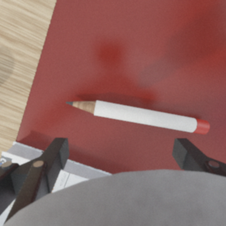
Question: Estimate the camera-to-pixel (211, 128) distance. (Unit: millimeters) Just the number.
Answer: 165

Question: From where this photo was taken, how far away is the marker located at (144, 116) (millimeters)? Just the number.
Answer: 145

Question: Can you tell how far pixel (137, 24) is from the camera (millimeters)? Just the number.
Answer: 131

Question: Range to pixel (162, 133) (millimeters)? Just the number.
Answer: 166

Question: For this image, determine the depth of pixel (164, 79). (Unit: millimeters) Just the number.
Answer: 147

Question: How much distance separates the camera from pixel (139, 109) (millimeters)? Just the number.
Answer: 147

